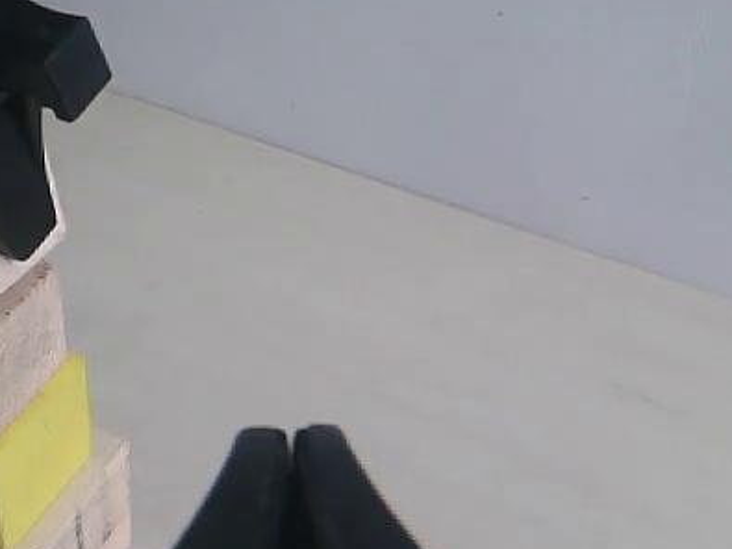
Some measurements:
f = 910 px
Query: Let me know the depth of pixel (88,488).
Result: 38.9 centimetres
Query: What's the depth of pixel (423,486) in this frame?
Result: 51.9 centimetres
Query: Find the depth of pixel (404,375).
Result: 58.9 centimetres
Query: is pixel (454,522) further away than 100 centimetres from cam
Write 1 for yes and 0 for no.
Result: 0
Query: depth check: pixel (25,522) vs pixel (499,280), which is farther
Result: pixel (499,280)
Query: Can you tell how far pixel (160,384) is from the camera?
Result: 55.2 centimetres
